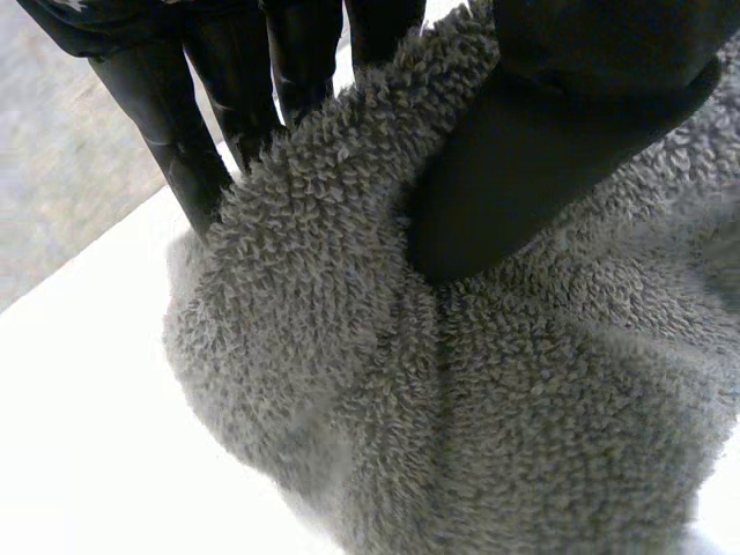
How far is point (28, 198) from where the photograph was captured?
589mm

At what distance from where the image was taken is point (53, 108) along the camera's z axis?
0.567 meters

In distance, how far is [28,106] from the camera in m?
0.555

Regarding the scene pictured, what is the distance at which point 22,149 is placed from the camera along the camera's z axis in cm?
56.7

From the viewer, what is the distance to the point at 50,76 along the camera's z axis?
21.86 inches
